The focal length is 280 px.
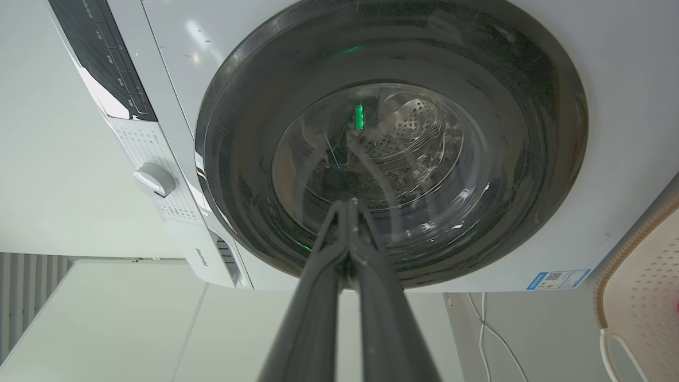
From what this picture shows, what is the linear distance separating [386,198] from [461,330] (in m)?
1.153

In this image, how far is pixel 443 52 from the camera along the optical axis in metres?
0.284

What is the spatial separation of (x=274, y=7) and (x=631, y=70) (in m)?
0.412

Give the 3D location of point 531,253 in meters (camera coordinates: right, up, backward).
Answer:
(0.367, -0.119, -0.527)

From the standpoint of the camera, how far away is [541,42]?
0.270m

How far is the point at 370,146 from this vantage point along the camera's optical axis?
0.446 meters

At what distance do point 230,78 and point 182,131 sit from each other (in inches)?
5.70

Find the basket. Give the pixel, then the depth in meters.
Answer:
(650, 288), 0.391 meters

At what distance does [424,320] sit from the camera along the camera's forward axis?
4.585 ft

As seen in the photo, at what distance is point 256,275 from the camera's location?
0.585 meters

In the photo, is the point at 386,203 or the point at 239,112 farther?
the point at 386,203

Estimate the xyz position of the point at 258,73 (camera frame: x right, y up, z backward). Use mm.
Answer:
(-84, 123, -298)

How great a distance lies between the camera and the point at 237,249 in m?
0.544

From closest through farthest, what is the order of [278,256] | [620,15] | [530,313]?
1. [620,15]
2. [278,256]
3. [530,313]

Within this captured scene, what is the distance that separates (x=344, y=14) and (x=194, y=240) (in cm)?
46.5

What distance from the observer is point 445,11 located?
25.2cm

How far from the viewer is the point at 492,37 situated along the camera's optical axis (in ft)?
0.873

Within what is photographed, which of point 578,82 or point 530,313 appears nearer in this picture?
point 578,82
